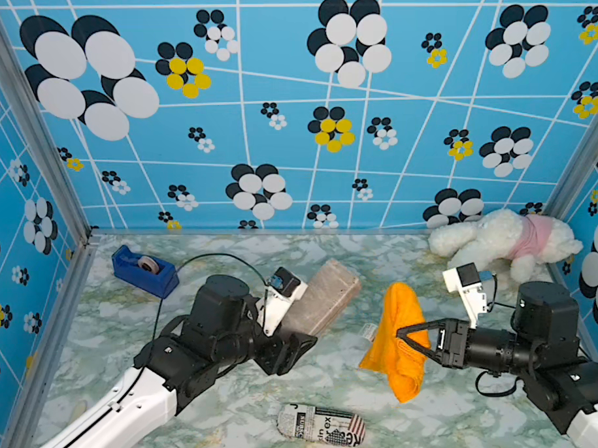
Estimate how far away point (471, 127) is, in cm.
104.0
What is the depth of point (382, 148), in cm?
108.6
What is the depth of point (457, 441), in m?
0.890
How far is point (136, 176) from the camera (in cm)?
114.1
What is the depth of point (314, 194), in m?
1.193
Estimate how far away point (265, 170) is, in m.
1.140
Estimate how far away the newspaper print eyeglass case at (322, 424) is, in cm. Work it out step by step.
Edges: (279, 416), (364, 433)
Real span ≈ 15.8 cm
Span in pixels = √((364 - 279)² + (433 - 416)²) = 87 px
Focal length ≈ 480 px
Depth = focal length · real span / span in pixels = 480 · 15.8 / 87 = 87.2 cm
